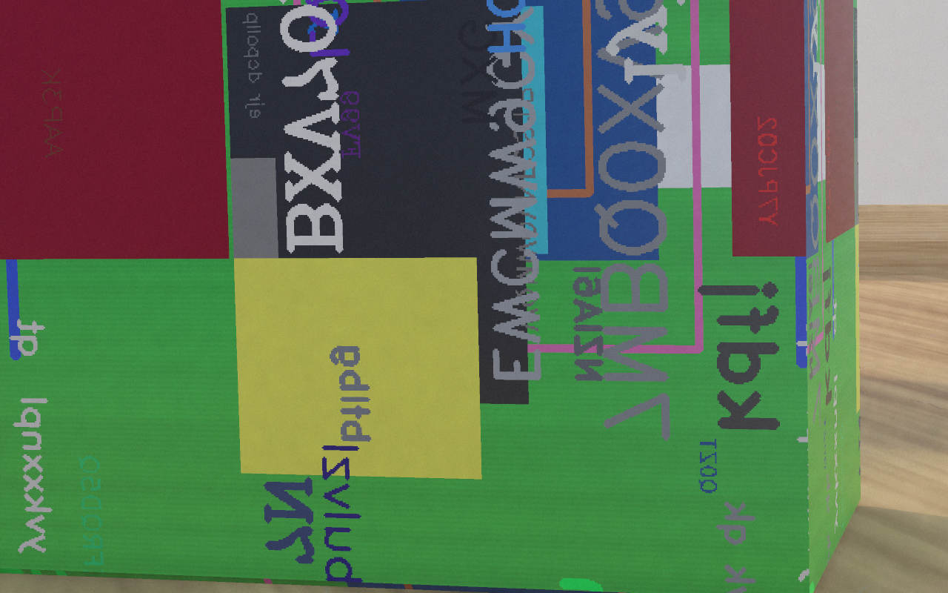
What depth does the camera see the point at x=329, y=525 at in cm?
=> 25.1
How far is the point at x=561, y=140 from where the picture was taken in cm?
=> 23.9
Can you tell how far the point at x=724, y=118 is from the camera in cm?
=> 23.4
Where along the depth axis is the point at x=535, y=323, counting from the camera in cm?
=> 24.2
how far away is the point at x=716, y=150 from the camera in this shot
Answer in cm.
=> 23.4
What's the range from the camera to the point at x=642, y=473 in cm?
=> 24.0
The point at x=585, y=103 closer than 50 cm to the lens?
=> yes
